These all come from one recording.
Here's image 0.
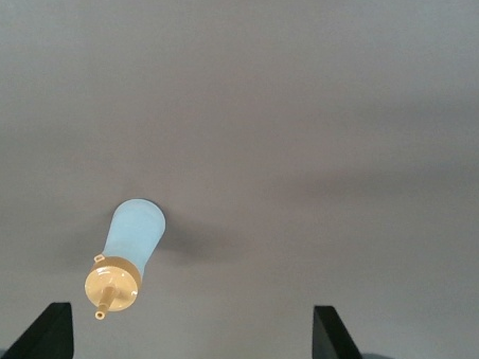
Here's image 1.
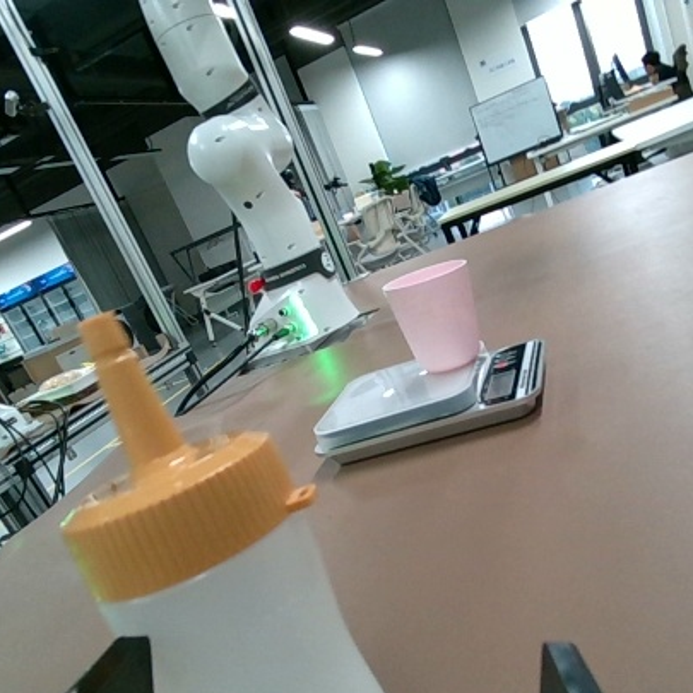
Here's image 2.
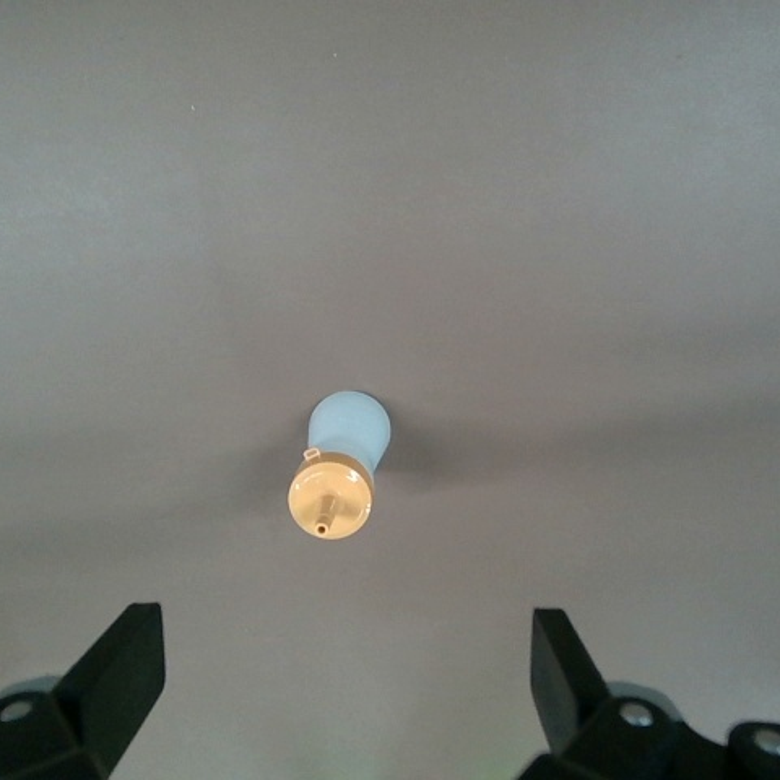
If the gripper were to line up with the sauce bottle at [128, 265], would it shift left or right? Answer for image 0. left
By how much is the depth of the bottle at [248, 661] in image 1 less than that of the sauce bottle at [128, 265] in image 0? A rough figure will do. 11 inches
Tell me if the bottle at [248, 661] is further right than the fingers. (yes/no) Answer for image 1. no
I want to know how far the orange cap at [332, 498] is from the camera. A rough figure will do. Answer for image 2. 16 inches
